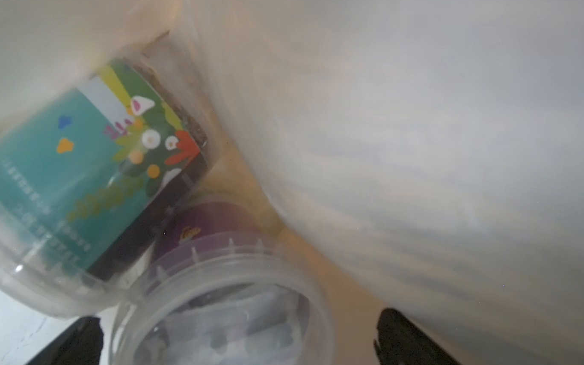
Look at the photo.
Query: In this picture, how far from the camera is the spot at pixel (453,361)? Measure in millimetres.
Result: about 80 mm
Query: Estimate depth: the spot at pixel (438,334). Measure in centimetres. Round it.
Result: about 12 cm
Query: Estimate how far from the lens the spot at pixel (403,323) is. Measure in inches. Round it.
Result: about 4 in
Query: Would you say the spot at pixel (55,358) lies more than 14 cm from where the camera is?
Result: no
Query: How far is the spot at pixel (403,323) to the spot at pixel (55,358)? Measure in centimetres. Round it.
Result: about 10 cm
